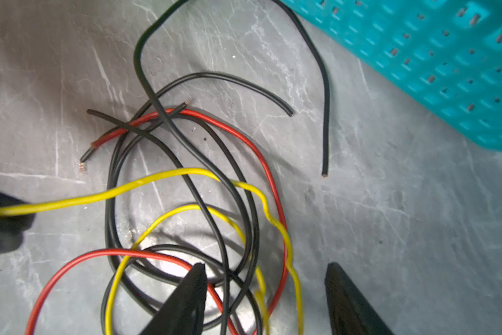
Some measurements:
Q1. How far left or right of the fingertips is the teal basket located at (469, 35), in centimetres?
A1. 6.4 centimetres right

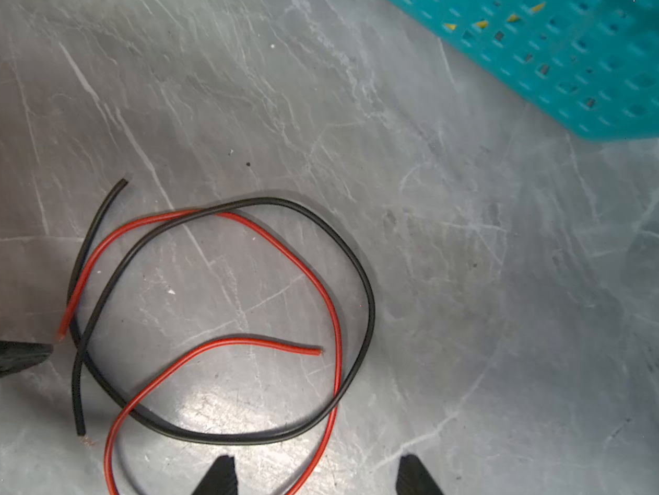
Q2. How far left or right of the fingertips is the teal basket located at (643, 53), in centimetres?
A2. 9.6 centimetres right

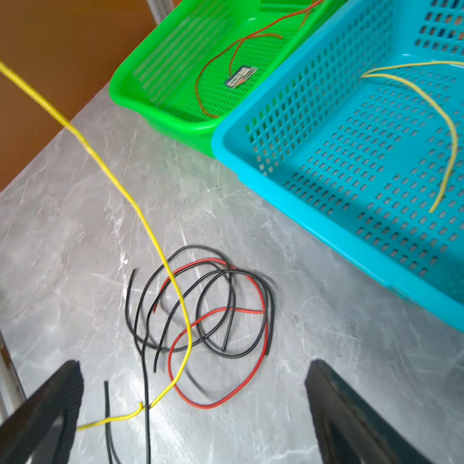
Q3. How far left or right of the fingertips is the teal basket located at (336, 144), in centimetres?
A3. 17.9 centimetres right

